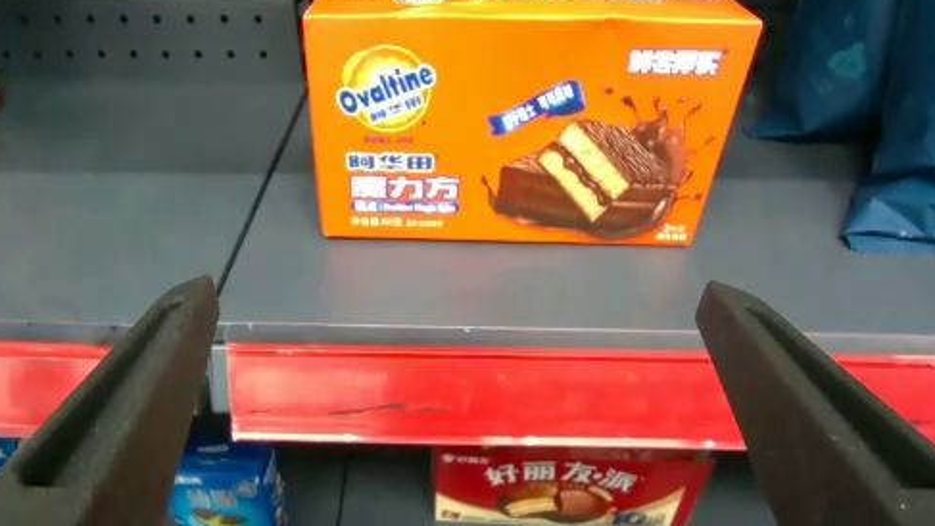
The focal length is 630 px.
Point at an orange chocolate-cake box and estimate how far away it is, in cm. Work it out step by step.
Position in the image: (527, 118)
Opposite edges: (309, 111), (730, 121)
Apparent size = √((730 − 309)² + (121 − 111)²) = 421 px
True size ≈ 18.1 cm
Distance = focal length × true size ÷ apparent size = 630 × 18.1 ÷ 421 = 27.1 cm
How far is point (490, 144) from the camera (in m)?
0.279
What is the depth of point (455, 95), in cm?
26.8
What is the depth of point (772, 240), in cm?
30.9
